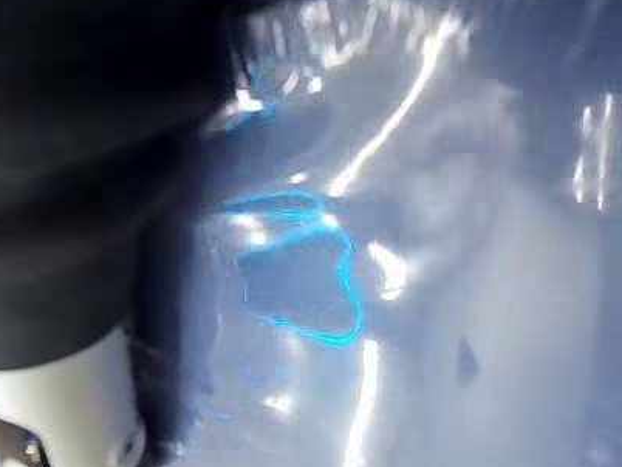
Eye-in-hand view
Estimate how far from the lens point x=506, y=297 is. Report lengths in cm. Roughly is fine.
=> Maybe 19 cm.
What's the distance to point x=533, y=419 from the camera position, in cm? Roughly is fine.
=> Somewhere near 19 cm.
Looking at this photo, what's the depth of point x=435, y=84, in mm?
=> Point x=435, y=84 sits about 172 mm away.
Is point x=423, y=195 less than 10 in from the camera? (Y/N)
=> Y.
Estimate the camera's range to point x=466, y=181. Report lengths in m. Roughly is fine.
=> About 0.18 m.
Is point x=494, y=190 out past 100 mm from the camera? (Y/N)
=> Y.
